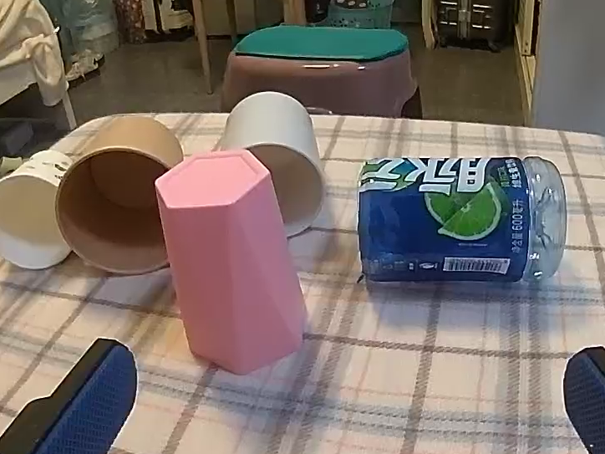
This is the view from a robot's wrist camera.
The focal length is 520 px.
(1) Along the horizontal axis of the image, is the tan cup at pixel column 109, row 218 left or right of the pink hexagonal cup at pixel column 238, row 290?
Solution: Left.
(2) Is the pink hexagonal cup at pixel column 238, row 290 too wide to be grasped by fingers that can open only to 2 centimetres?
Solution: Yep.
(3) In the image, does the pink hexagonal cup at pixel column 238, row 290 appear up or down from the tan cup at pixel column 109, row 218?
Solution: Down.
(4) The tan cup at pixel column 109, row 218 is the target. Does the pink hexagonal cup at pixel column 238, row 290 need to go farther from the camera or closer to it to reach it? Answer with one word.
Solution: Farther.
